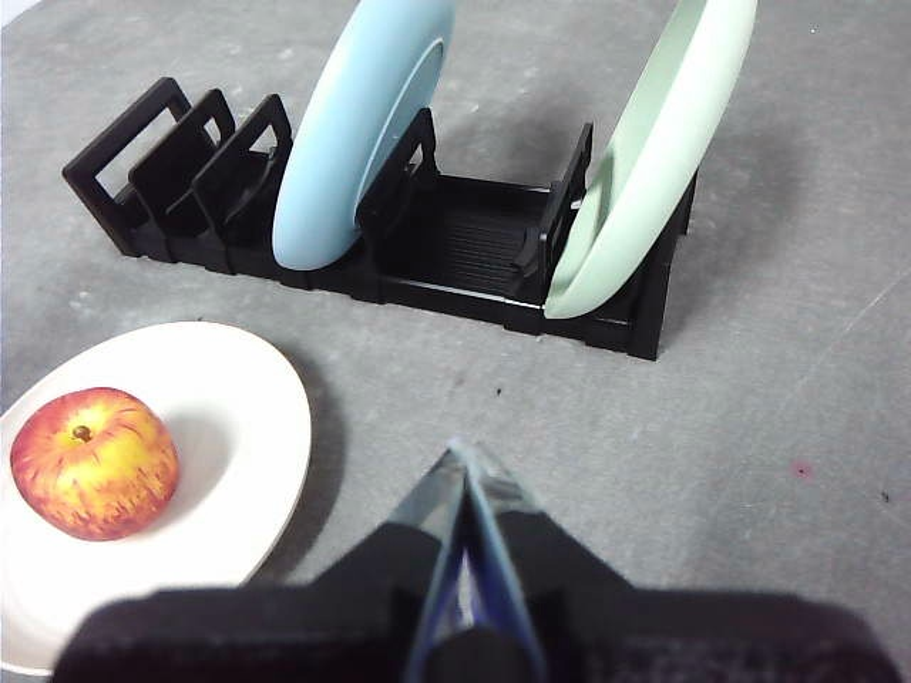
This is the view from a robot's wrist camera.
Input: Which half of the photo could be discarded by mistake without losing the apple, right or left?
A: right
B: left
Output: A
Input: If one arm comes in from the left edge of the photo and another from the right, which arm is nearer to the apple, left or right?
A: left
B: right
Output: A
